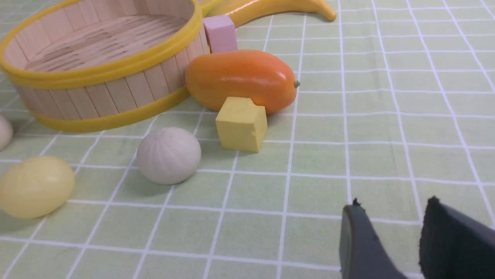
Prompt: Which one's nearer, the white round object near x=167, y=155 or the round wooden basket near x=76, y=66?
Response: The white round object

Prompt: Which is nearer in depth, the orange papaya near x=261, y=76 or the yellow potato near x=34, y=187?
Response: The yellow potato

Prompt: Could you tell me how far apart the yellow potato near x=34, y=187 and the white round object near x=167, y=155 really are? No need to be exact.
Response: 10 cm

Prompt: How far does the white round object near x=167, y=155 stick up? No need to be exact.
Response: 4 cm

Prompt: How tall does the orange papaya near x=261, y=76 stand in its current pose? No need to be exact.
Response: 6 cm

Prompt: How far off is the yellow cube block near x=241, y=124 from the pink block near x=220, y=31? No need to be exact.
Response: 18 cm

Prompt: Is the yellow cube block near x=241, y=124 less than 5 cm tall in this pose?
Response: Yes

